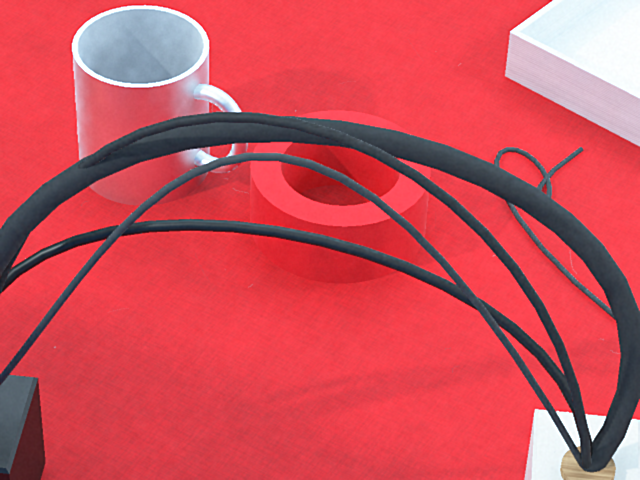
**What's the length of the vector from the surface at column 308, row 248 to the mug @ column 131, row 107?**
~0.14 meters

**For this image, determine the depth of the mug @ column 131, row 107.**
1.27 meters, roughly.

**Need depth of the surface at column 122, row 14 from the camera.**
Depth: 1.32 meters.

